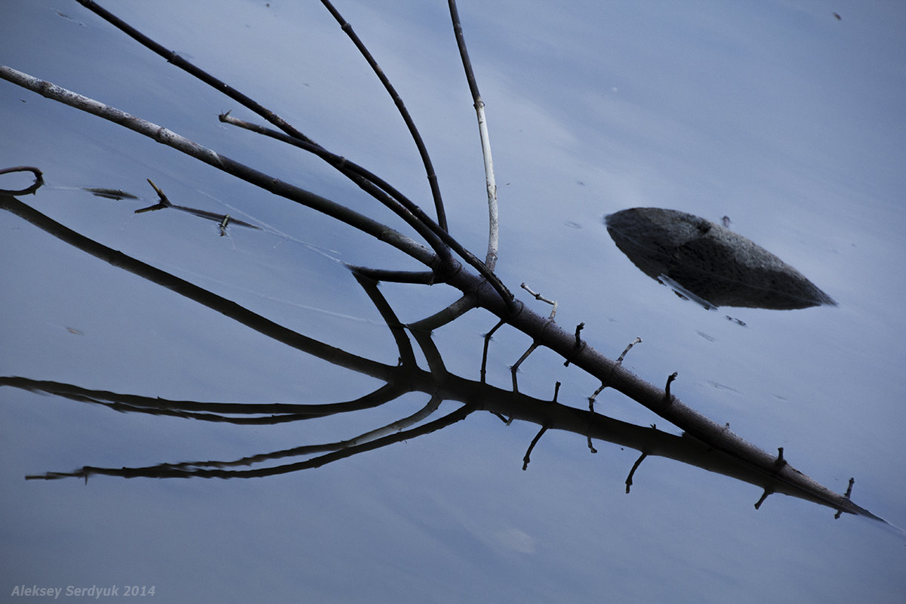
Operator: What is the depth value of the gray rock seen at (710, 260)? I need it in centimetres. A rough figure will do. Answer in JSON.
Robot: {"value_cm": 127}
